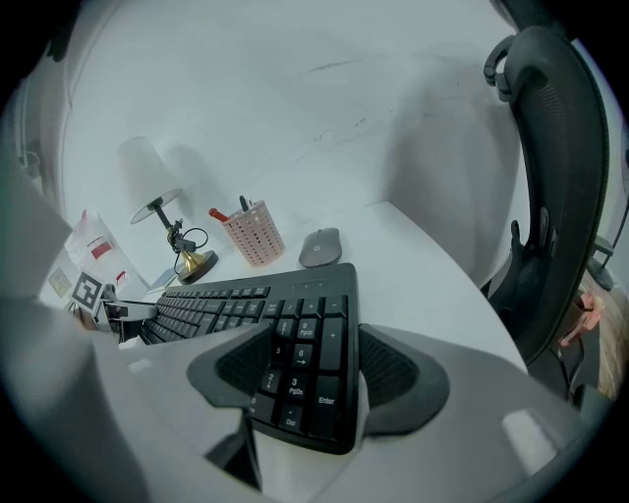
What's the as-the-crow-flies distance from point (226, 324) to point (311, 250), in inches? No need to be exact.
6 in
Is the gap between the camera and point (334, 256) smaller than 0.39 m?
Yes
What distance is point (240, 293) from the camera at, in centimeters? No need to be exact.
13 cm
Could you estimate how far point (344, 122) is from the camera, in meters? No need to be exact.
0.25 m
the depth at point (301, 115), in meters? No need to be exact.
0.24 m
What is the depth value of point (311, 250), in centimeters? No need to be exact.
22 cm
